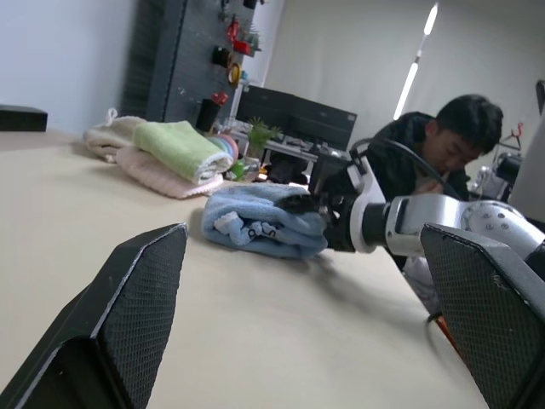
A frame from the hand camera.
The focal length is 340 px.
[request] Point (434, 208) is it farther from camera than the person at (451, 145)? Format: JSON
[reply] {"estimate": false}
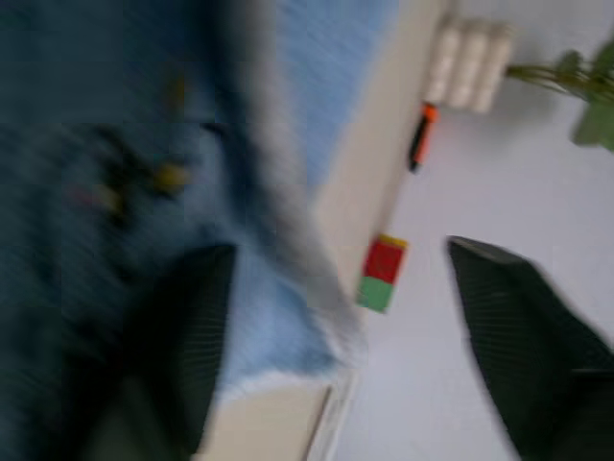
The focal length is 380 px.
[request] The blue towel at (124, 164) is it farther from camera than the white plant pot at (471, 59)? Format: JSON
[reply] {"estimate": false}
